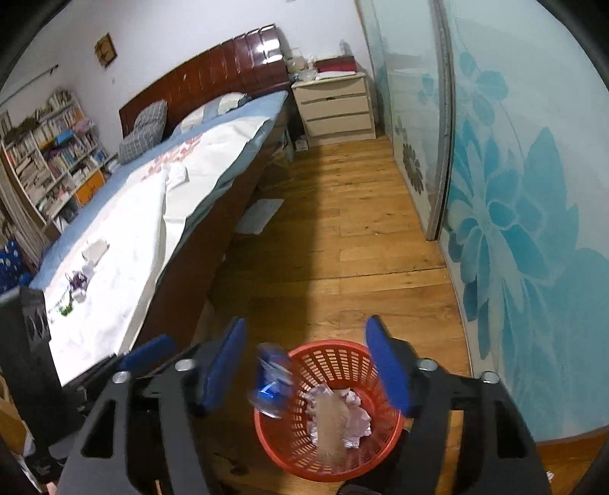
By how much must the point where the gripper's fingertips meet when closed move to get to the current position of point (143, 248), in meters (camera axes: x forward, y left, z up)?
(0.223, 0.294, 0.060)

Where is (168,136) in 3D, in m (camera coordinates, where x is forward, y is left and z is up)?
(1.677, 1.262, 1.166)

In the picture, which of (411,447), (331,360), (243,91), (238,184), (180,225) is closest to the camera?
(411,447)

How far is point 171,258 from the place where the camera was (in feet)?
1.211

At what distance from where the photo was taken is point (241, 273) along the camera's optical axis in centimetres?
95.8

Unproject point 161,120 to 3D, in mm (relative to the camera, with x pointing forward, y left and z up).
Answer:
(1495, 1260, 1246)

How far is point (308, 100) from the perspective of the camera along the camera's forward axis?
1327 mm

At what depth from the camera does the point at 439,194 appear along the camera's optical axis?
66.3 centimetres

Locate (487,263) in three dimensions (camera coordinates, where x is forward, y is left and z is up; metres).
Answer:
(0.439, -0.440, -0.005)

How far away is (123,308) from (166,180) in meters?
0.381

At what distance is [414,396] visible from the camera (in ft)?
0.205

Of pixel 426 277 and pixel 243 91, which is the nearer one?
pixel 426 277

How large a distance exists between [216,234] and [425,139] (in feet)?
2.439

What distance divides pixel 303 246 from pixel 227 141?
0.516m

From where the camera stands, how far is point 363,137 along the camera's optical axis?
1.520 m

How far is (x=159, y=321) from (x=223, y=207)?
13.66 inches

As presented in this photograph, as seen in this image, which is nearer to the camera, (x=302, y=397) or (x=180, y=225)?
(x=180, y=225)

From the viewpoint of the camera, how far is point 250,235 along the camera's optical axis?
1.104 m

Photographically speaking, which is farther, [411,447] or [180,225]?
[180,225]

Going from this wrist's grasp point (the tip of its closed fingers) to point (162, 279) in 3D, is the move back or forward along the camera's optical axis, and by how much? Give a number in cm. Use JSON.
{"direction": "forward", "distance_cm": 22.2}

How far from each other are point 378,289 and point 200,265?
1.837 ft

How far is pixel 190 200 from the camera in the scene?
459mm

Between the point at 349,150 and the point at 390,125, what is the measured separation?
0.343 metres

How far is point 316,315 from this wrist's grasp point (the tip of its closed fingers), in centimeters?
64.5

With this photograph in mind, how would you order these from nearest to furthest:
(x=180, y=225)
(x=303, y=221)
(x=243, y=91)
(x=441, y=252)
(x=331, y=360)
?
1. (x=180, y=225)
2. (x=331, y=360)
3. (x=441, y=252)
4. (x=303, y=221)
5. (x=243, y=91)

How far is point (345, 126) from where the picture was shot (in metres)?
1.468

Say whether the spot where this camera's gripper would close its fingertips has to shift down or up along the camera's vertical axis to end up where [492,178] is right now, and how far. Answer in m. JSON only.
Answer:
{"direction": "up", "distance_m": 0.216}
